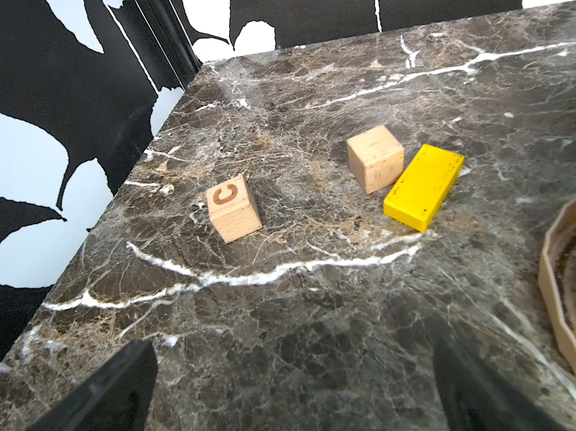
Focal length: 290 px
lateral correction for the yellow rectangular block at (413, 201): right by 76 millimetres
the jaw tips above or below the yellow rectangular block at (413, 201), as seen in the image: below
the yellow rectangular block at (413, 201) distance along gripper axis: 96 millimetres
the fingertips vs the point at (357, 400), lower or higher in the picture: higher
